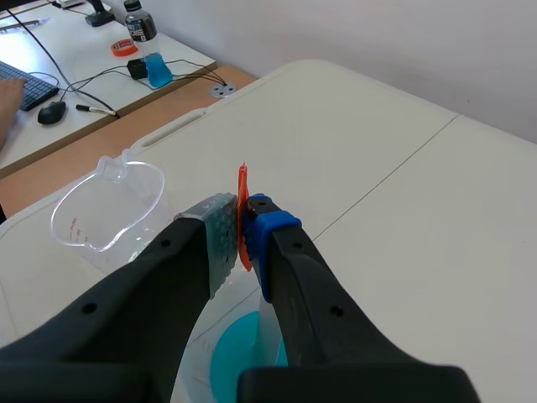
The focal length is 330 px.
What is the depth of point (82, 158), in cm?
79.7
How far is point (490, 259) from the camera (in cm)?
29.2
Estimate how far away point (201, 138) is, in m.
0.44
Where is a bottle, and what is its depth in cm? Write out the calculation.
Location: (138, 20)
Edge pixels: (137, 46), (157, 37)
Apparent size = √((157 − 137)² + (46 − 37)²) = 22 px
Real size ≈ 5.9 cm
Distance = focal length × real size / apparent size = 330 × 5.9 / 22 = 88.5 cm
